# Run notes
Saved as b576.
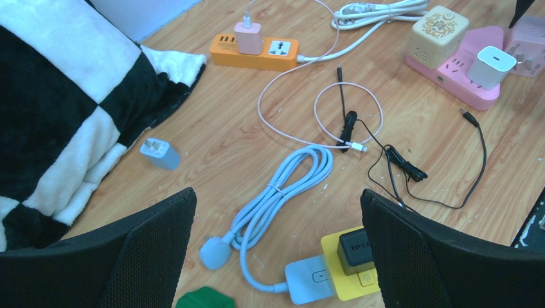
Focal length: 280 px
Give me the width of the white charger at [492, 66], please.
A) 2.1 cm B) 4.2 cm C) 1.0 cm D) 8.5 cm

B)

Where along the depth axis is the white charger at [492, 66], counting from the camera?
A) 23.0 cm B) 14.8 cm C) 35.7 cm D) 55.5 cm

C)

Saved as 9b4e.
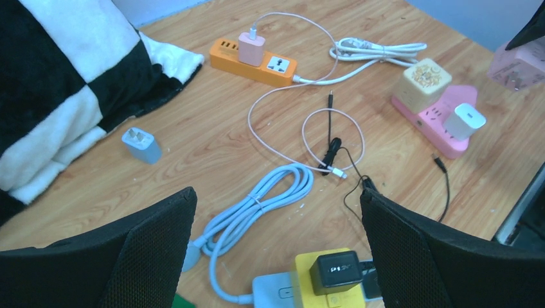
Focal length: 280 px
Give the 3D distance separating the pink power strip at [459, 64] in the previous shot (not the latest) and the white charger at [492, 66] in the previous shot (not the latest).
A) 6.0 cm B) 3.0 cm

A)

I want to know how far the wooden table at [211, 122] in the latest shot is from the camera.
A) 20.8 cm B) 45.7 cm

B)

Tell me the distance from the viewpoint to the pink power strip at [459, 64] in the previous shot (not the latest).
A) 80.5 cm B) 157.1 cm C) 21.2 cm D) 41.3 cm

D)

